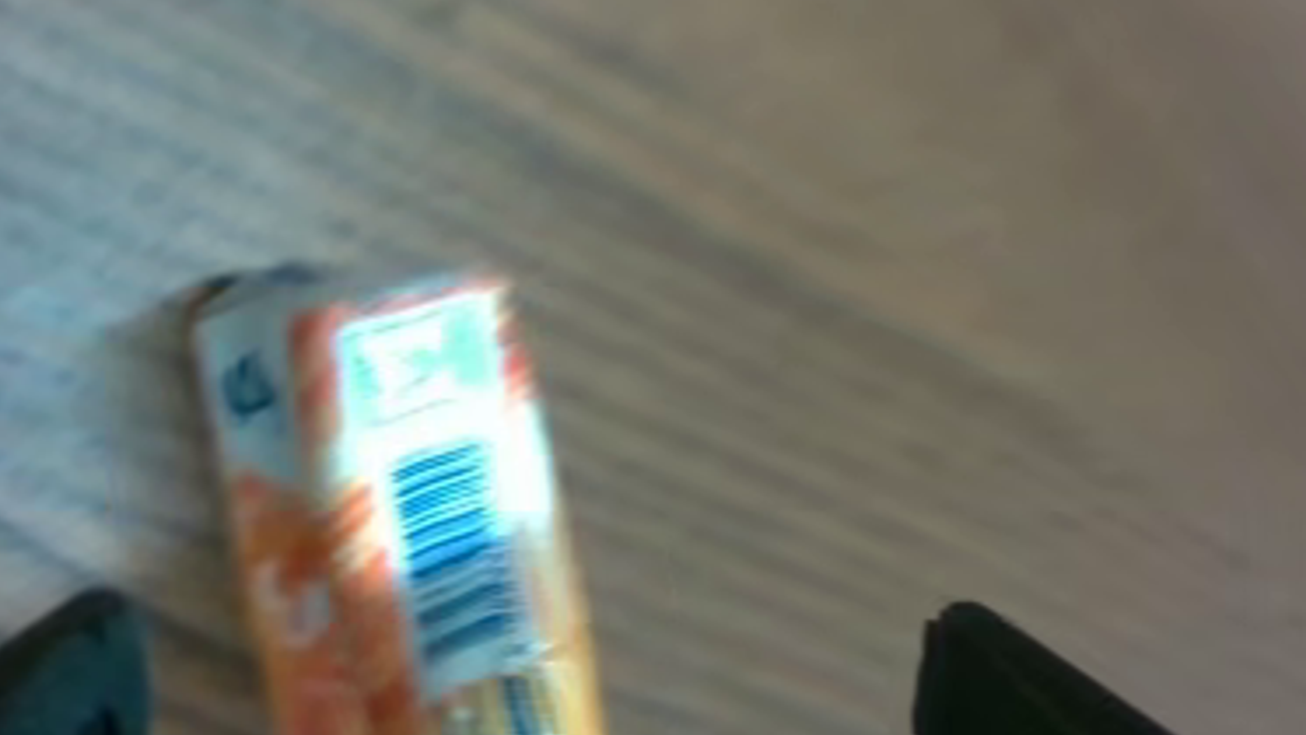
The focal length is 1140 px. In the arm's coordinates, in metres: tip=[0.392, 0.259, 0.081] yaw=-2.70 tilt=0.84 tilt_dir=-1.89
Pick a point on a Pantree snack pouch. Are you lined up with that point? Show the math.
Pantree snack pouch: pixel (369, 390)
Where the gripper would land if lowered straight down: (324, 592)
Error right in the image ≈ 0.002 m
Error up in the image ≈ 0.022 m
Image right, in the arm's axes = (cos(yaw), sin(yaw)) = (cos(-2.70), sin(-2.70)) = (-0.904, -0.427)
Image up, in the arm's axes = (-sin(yaw), cos(yaw)) = (0.427, -0.904)
Move = error right × image right + error up × image up = 0.002 × (-0.904, -0.427) + 0.022 × (0.427, -0.904) = (0.008, -0.021) m
New position = tip + move = (0.392, 0.259) + (0.008, -0.021) = (0.400, 0.238) m
Length of the move = √(0.008² + (-0.021)²) = 0.022 m
Lined up (within 0.02 m)? 0.022 ≥ 0.02, so no
